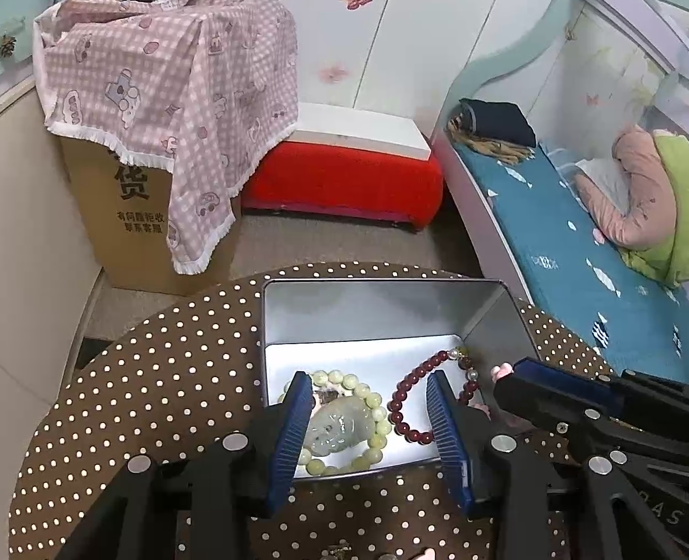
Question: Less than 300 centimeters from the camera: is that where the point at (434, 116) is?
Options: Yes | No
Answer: Yes

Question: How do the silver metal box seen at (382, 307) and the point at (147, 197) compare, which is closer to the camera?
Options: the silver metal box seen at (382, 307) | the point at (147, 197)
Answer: the silver metal box seen at (382, 307)

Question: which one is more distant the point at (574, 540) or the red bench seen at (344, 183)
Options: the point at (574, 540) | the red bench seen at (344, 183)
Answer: the red bench seen at (344, 183)

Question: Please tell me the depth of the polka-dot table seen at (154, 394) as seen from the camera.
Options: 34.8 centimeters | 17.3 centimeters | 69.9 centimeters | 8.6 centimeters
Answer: 17.3 centimeters

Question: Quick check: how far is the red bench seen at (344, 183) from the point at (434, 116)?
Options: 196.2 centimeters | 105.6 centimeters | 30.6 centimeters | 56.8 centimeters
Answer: 56.8 centimeters

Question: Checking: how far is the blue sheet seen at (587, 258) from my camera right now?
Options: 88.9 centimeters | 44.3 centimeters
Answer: 88.9 centimeters

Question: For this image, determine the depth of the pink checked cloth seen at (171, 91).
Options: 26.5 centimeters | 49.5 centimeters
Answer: 49.5 centimeters

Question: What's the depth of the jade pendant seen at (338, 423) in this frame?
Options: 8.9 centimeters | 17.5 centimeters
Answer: 17.5 centimeters

